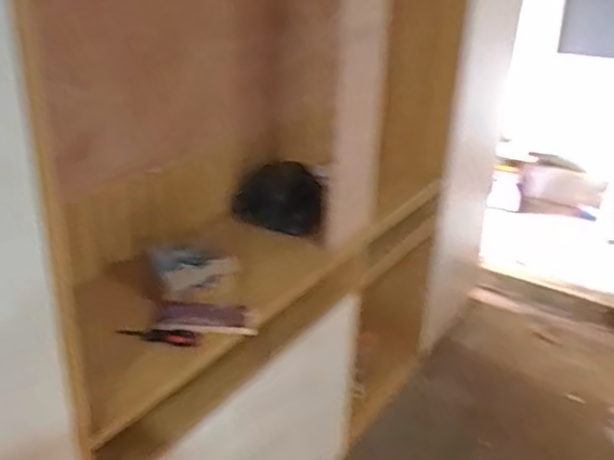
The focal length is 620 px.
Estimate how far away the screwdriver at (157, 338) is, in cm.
140.0
